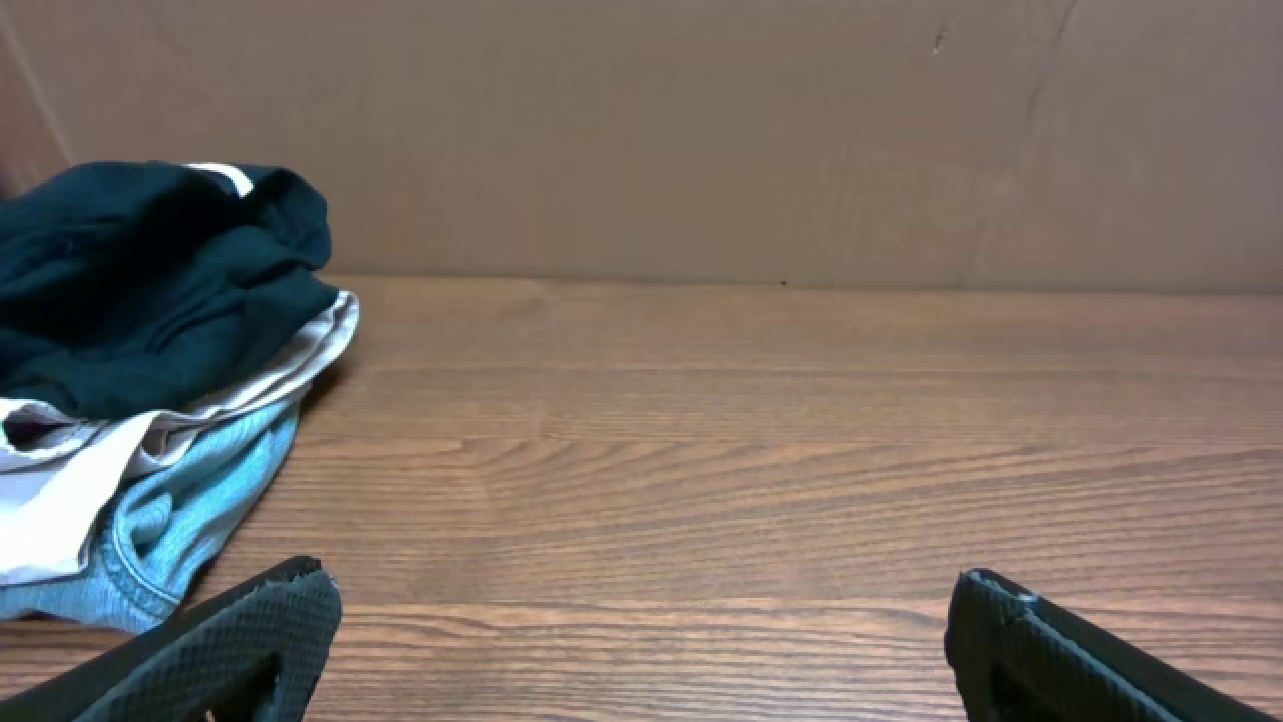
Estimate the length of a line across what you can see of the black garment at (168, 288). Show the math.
Physical span ≈ 11.1 cm
Endpoints: (168, 165), (168, 408)
Span in the image = 408 - 165 = 243 px
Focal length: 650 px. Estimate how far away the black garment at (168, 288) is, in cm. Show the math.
Depth = focal length * physical span / span in the image = 650 * 11.1 / 243 = 29.7 cm
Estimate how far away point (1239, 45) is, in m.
0.52
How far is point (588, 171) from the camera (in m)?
0.56
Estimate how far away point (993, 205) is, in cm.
59.4
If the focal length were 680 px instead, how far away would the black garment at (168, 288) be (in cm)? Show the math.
Depth = focal length * physical span / span in the image = 680 * 11.1 / 243 = 31.1 cm
